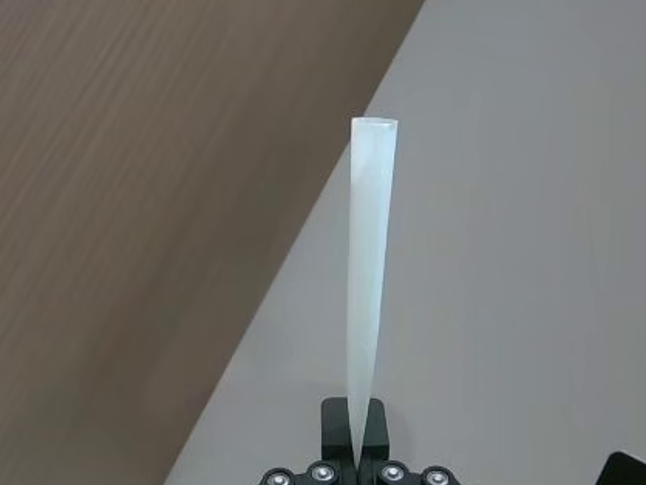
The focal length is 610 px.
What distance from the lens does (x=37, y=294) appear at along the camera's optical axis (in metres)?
0.434

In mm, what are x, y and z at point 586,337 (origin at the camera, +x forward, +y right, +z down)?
(703, 309, 112)

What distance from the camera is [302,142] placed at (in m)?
0.712

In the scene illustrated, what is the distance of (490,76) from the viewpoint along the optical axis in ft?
2.633

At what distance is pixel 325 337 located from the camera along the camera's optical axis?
0.797 metres

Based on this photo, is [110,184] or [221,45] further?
[221,45]

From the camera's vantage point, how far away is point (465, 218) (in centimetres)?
77.5

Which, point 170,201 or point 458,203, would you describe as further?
point 458,203

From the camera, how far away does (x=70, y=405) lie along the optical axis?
531 millimetres

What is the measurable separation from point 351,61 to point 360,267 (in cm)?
62.8

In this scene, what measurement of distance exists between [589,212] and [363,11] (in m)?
0.356

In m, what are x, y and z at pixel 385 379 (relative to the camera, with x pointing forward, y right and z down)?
(0.765, 0.080, 0.175)

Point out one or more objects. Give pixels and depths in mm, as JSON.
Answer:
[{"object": "straw", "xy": [370, 264], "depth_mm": 146}]

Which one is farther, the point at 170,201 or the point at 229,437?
the point at 229,437

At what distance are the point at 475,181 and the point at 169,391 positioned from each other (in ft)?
1.497

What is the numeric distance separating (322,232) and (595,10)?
0.447 meters

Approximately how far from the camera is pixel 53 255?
17.00 inches

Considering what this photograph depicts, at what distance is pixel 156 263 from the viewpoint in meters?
0.554
